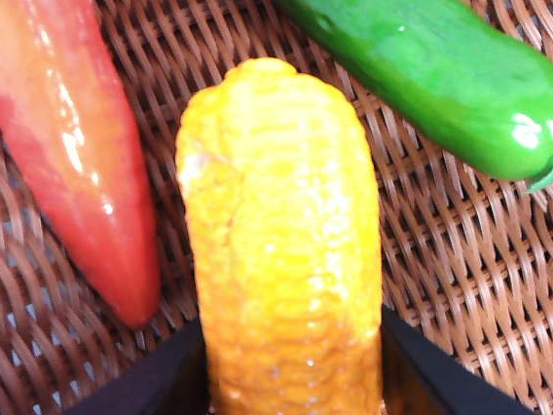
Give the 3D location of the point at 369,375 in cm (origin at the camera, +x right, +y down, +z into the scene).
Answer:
(1.9, 3.5, 9.1)

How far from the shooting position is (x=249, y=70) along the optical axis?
93 mm

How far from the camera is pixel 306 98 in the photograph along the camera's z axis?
0.087 metres

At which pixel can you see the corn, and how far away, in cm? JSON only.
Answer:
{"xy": [279, 258], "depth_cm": 8.4}

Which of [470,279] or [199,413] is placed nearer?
[199,413]

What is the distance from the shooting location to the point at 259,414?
87 millimetres

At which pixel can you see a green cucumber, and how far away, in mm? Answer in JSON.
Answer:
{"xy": [435, 64], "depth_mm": 109}

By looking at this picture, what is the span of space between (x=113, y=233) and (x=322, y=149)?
65mm

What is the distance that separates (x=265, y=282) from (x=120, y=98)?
6.7 cm

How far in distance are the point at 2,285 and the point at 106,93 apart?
0.070 m

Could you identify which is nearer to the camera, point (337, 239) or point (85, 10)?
point (337, 239)

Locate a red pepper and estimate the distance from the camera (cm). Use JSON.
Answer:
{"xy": [65, 143], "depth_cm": 11.2}

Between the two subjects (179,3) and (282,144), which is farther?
(179,3)

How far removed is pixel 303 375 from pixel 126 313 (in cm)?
6.2

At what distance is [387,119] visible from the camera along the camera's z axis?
13.9 centimetres

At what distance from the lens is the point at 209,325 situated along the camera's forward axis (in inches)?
3.63

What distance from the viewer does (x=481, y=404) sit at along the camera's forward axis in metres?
0.072

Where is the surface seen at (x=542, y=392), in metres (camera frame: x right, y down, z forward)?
(0.085, 0.059, 0.138)

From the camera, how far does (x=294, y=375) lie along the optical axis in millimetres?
85

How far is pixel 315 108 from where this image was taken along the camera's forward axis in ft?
0.285
